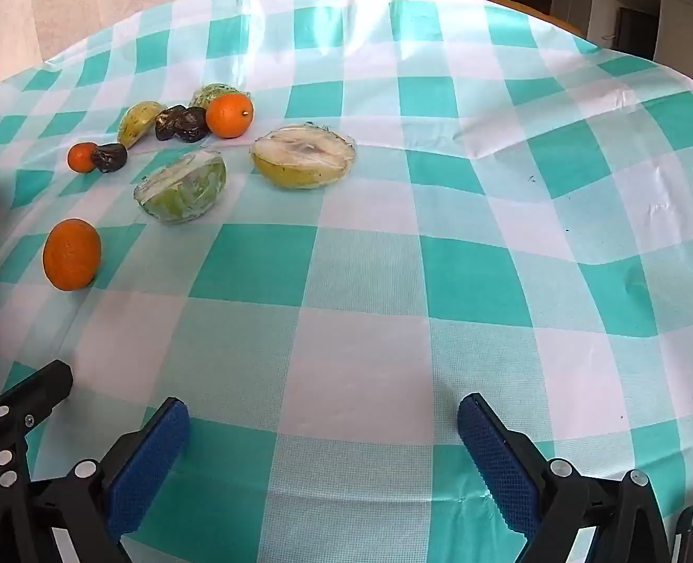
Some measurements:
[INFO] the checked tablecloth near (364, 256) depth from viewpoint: 16.8 centimetres
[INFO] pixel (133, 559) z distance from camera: 6.5 centimetres
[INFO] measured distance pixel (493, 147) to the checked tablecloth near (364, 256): 17.5 centimetres
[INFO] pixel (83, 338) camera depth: 12.6 centimetres
